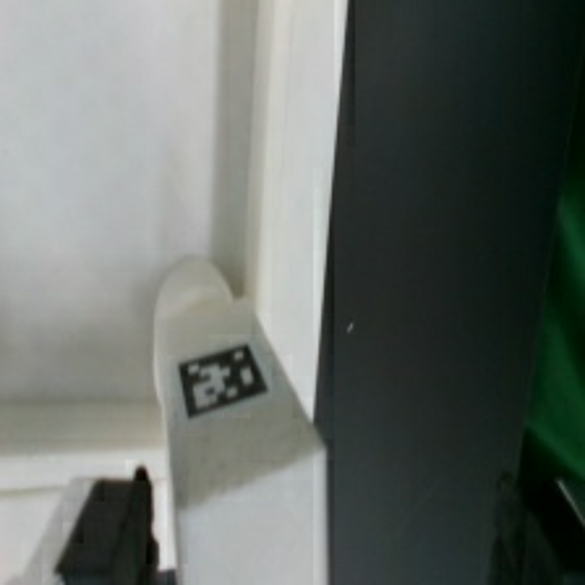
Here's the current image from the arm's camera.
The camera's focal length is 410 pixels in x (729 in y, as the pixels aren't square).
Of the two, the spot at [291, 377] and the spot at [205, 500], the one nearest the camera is the spot at [205, 500].
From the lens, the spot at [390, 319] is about 8 in away.
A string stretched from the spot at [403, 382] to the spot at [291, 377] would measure 3 in.
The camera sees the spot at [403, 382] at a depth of 9 in.
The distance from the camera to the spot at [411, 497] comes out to 9 in.
